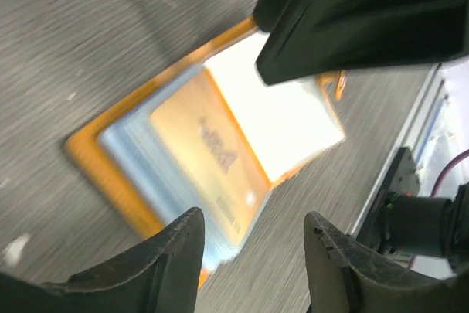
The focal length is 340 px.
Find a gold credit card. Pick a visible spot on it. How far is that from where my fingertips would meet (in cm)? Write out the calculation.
Where the fingertips would meet: at (252, 216), depth ~ 14.9 cm
Gold credit card: at (193, 121), depth ~ 16.9 cm
Forward = object depth - fingertip depth = 16.9 - 14.9 = 2.0 cm
Right of the fingertips ~ -3.0 cm
Down from the fingertips ~ -4.5 cm
Distance = sqrt(forward**2 + right**2 + down**2) = sqrt(2.0**2 + (-3.0)**2 + (-4.5)**2) = 5.8 cm
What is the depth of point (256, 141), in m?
0.21
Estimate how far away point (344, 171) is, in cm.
31.7
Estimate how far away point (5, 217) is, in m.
0.13
